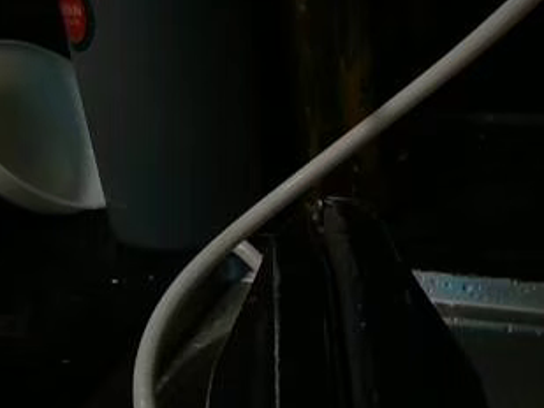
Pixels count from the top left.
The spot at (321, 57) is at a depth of 40.3 centimetres.
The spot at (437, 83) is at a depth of 33.2 centimetres.
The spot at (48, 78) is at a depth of 54.5 centimetres.
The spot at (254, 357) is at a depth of 7.6 centimetres.
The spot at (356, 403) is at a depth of 7.1 centimetres.
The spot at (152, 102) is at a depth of 40.8 centimetres.
